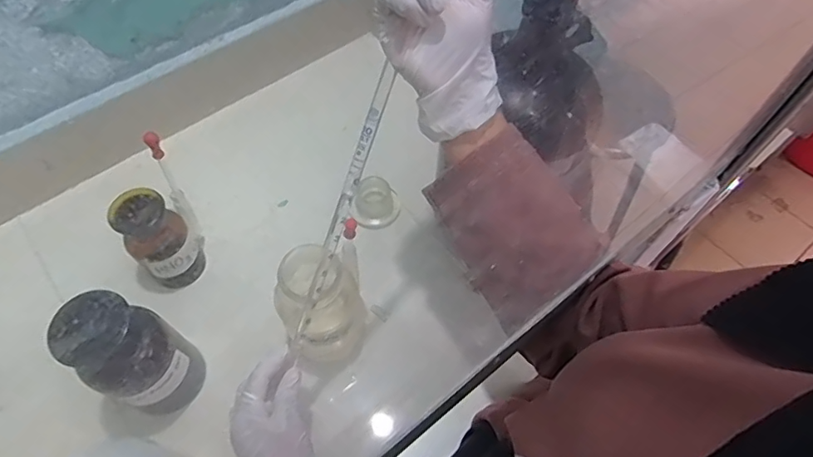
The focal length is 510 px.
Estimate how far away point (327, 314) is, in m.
0.496
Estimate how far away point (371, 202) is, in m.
0.660
